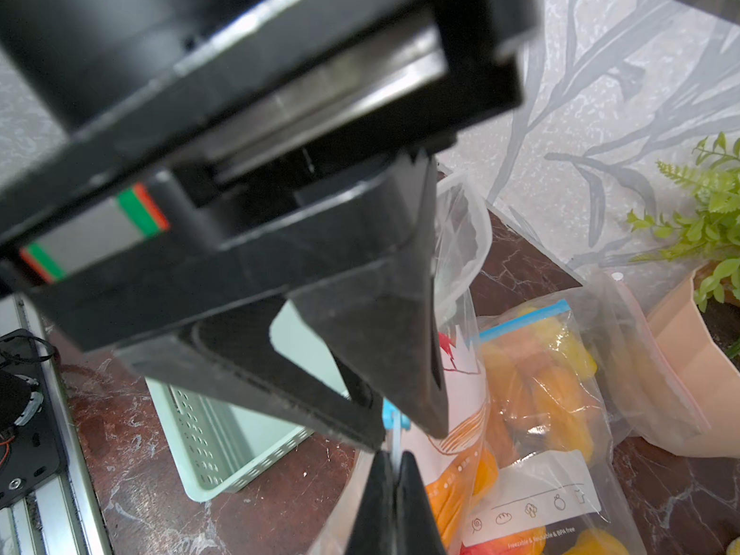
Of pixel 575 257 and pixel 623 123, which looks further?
pixel 575 257

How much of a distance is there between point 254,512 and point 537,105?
670 millimetres

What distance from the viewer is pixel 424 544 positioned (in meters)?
0.06

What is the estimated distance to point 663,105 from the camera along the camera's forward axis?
0.39 meters

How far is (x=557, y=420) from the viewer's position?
0.36 metres

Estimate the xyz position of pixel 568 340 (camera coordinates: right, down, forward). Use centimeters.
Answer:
(25.1, 7.4, 38.5)

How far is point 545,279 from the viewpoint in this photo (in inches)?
21.78

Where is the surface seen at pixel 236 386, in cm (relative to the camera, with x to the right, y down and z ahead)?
(-2.8, 2.2, 7.0)

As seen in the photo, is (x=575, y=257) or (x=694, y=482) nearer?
(x=694, y=482)

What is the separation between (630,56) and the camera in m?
0.40

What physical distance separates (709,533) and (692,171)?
0.40 metres

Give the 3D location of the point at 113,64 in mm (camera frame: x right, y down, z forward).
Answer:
(-32, -25, 42)

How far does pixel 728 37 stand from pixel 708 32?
2.0cm

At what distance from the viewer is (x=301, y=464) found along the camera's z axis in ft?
1.25

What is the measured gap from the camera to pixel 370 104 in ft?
0.13

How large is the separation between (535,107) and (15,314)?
2.720 feet

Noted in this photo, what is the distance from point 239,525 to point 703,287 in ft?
1.82

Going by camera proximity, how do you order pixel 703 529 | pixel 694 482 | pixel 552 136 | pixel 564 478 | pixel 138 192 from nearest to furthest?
pixel 138 192
pixel 564 478
pixel 703 529
pixel 694 482
pixel 552 136

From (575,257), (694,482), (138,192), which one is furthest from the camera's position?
(575,257)

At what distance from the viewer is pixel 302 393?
8.2 cm

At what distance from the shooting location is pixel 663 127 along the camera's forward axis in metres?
0.40

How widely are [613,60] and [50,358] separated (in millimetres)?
830
